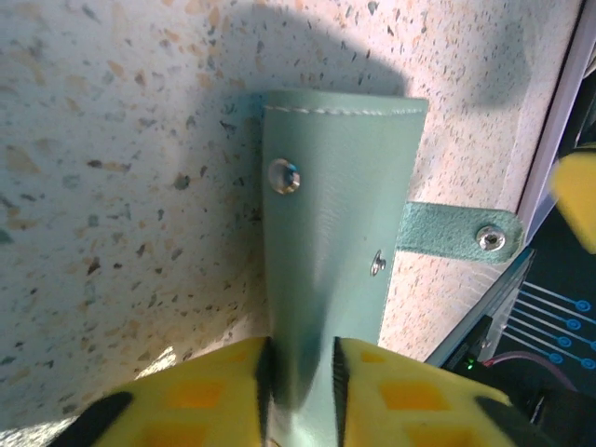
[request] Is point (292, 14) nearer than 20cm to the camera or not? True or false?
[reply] True
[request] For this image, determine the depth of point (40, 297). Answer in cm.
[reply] Depth: 6.2cm.
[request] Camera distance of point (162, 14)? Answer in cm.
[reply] 6.0cm, roughly.
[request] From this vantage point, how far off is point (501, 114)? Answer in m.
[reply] Looks like 0.213m.
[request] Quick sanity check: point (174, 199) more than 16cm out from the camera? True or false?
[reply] False
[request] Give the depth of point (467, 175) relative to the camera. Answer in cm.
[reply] 20.6cm or so.
